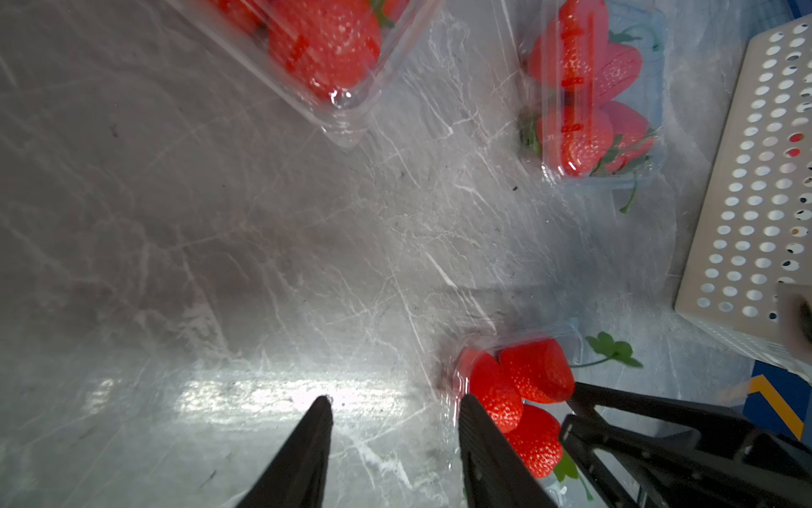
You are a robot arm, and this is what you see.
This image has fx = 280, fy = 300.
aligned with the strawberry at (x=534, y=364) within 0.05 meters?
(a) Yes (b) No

b

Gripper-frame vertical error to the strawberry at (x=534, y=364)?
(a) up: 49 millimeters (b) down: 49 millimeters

b

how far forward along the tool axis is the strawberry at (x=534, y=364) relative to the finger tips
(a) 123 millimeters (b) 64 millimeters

b

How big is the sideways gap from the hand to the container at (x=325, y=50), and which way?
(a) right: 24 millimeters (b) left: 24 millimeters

b

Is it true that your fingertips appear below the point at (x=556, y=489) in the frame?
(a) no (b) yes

a

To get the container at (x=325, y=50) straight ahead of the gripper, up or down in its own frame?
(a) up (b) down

a

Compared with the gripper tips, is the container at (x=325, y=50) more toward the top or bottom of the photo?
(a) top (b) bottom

a

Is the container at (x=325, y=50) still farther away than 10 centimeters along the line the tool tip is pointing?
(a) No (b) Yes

a

